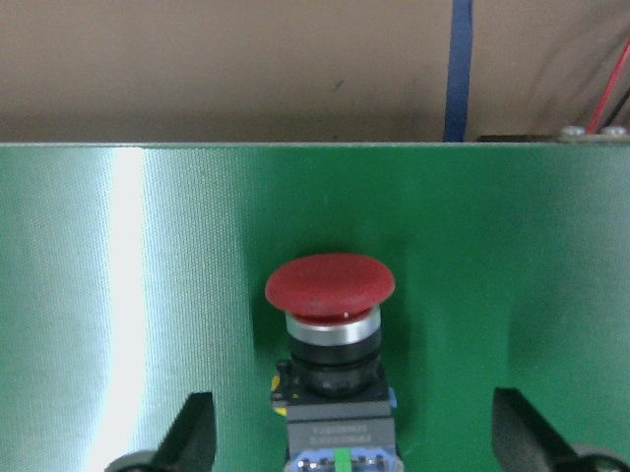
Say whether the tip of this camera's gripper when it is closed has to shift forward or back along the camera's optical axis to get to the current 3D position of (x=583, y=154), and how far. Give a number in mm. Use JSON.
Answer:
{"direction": "back", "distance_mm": 18}

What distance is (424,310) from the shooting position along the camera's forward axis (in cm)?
15.4

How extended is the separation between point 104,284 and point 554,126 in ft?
0.654

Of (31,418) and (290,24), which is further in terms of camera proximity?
(290,24)

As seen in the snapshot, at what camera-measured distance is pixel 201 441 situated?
13.0 centimetres

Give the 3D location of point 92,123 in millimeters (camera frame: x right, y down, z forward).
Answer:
(-104, -52, 211)

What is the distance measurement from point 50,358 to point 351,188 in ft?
0.396

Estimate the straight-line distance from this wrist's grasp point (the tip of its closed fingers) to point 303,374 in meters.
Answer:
0.031

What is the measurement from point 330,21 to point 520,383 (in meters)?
0.165

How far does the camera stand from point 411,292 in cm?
15.3

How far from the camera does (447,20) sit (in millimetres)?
200

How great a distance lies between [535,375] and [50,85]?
23.5 cm

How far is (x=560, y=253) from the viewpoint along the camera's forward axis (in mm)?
149

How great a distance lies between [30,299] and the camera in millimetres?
156

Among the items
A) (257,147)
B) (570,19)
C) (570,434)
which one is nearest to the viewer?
(257,147)

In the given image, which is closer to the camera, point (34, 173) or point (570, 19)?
point (34, 173)

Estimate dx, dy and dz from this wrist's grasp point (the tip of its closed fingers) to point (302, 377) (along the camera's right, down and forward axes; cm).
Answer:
(-1.6, -1.5, -2.1)

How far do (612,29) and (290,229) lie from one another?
0.172 metres

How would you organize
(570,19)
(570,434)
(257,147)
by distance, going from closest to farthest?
(257,147) → (570,434) → (570,19)

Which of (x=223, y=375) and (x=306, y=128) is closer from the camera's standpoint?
(x=223, y=375)

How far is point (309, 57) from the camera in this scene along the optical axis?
20.4 centimetres

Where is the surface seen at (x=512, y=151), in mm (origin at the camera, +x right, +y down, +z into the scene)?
(61, -26, 142)

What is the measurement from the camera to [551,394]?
16.1 centimetres

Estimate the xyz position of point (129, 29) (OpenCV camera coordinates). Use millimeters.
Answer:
(-83, -92, 202)

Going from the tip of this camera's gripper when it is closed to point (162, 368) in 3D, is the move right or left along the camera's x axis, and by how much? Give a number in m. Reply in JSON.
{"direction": "left", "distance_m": 0.066}

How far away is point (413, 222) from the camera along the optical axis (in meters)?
0.148

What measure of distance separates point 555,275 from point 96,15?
214 mm
